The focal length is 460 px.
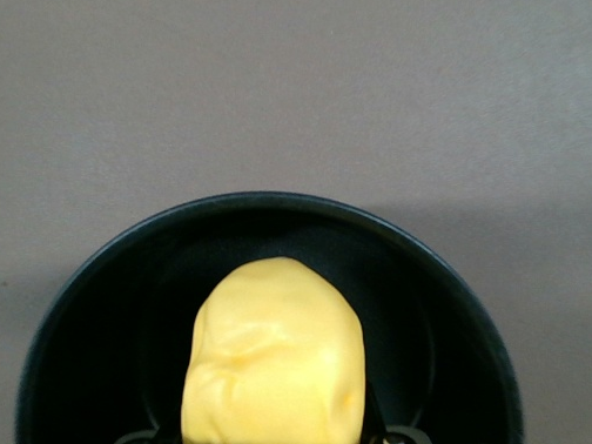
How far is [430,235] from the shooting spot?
22.6 centimetres

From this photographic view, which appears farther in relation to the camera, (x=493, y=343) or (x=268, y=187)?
(x=268, y=187)

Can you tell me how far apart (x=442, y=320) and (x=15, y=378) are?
0.730 feet

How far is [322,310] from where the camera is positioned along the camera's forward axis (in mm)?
121

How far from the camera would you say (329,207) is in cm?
14.5

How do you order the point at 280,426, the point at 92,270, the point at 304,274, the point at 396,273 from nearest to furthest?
the point at 280,426 < the point at 304,274 < the point at 92,270 < the point at 396,273

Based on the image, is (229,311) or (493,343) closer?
(229,311)

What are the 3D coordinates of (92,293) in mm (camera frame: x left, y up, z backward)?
(77, -27, -173)

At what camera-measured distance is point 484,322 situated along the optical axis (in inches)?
5.68

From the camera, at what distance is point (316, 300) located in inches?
4.83

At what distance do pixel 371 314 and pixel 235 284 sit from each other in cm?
11.6

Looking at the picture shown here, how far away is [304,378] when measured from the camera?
112 millimetres

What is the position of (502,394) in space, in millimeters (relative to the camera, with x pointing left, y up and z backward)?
(-69, -57, -147)

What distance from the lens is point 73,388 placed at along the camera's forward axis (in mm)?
181

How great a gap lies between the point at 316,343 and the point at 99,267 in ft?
0.268

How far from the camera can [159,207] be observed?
23.3 centimetres

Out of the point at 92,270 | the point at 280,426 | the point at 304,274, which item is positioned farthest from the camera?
the point at 92,270

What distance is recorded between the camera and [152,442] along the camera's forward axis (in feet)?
0.380

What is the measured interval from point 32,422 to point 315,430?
0.361 feet

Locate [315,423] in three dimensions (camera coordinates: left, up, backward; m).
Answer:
(-0.005, -0.050, -0.110)

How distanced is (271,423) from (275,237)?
124 mm

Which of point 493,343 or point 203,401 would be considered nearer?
point 203,401

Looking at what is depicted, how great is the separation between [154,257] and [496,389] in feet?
0.517
